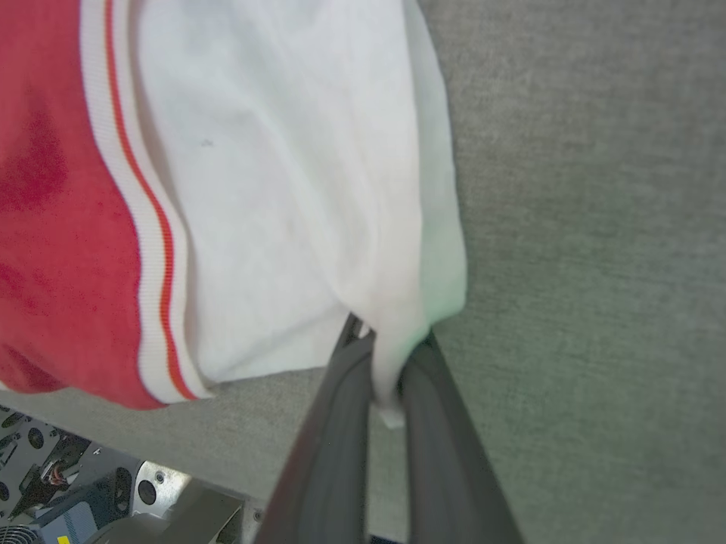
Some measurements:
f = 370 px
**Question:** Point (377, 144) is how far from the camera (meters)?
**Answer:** 0.089 meters

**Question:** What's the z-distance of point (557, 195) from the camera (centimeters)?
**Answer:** 8.5 centimeters

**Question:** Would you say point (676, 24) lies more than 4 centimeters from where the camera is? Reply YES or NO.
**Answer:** YES

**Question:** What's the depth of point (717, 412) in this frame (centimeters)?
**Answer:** 8.5 centimeters

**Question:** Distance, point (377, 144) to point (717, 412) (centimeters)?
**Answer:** 10.9 centimeters

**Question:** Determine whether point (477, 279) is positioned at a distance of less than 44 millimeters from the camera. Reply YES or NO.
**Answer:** NO

